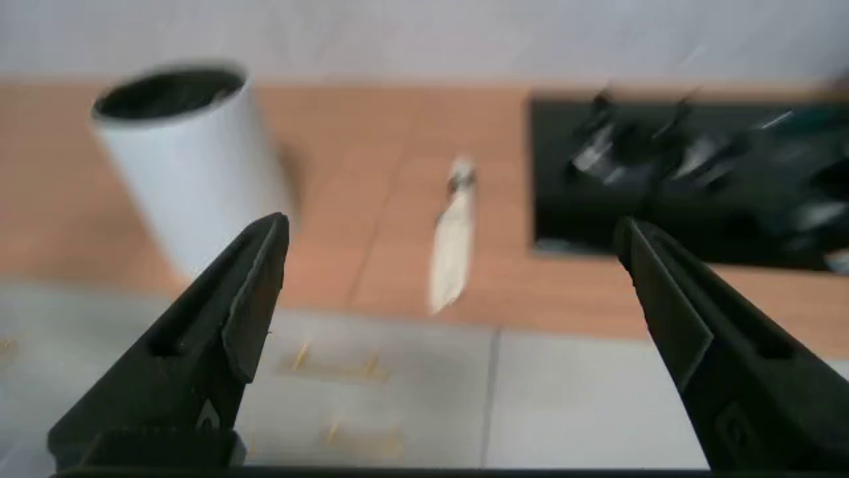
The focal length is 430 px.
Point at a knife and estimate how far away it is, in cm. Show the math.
Location: (453, 252)
Opposite edges: (434, 233), (473, 239)
Apparent size = √((473 - 434)² + (239 - 233)²) = 39 px
True size ≈ 4.7 cm
Distance = focal length × true size / apparent size = 430 × 4.7 / 39 = 51.8 cm
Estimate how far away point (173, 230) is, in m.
0.427
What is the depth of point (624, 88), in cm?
81.3
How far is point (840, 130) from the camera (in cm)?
63.4
